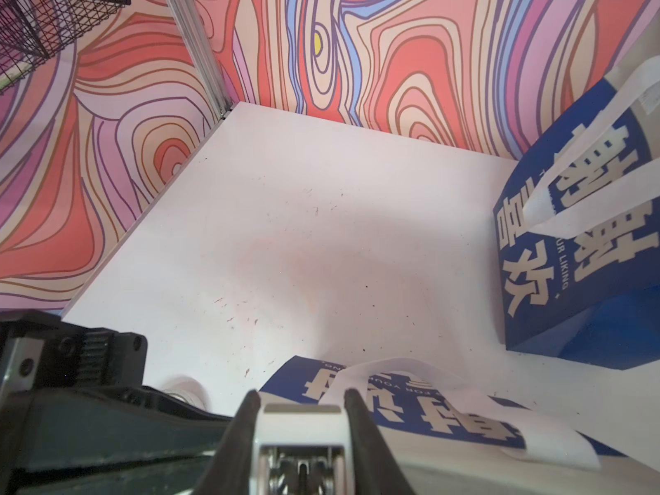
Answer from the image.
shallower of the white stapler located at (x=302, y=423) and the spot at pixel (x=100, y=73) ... The white stapler located at (x=302, y=423)
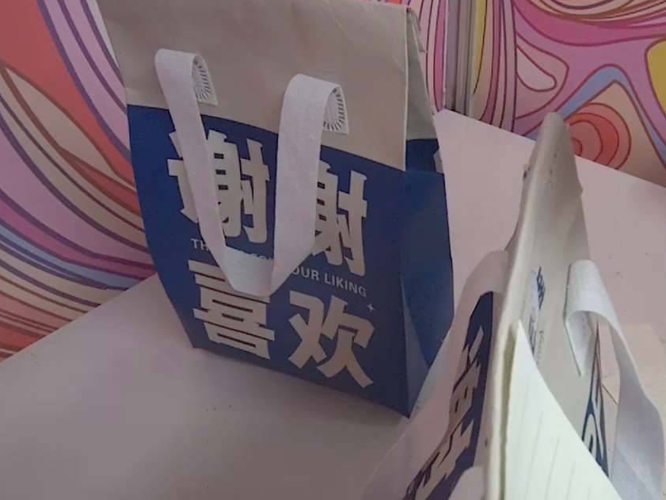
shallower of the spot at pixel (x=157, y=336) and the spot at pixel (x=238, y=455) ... The spot at pixel (x=238, y=455)
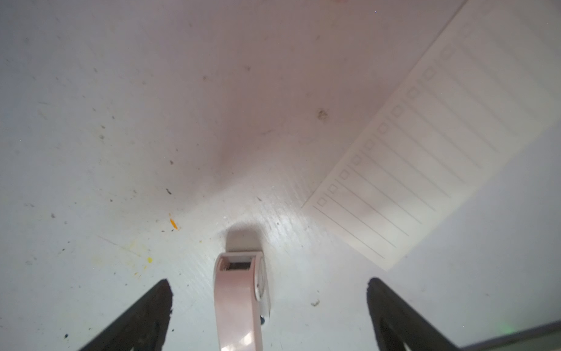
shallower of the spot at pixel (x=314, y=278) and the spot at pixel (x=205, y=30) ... The spot at pixel (x=205, y=30)
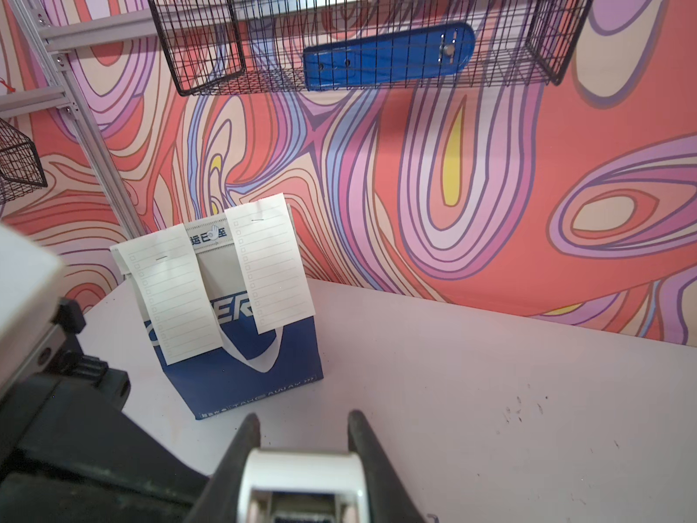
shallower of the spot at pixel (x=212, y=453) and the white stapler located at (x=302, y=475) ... The white stapler located at (x=302, y=475)
